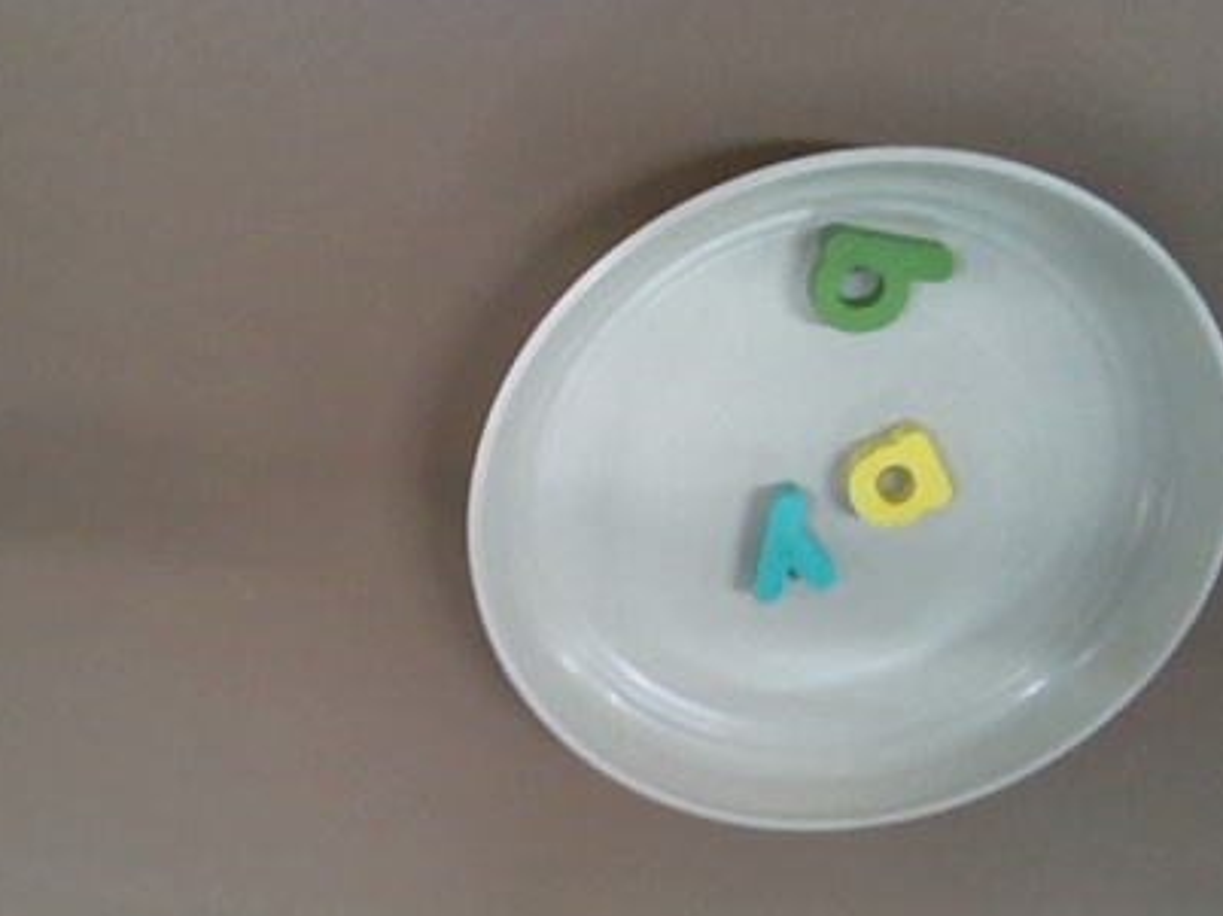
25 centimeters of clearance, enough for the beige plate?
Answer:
yes
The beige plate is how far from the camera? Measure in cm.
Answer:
about 34.6 centimeters
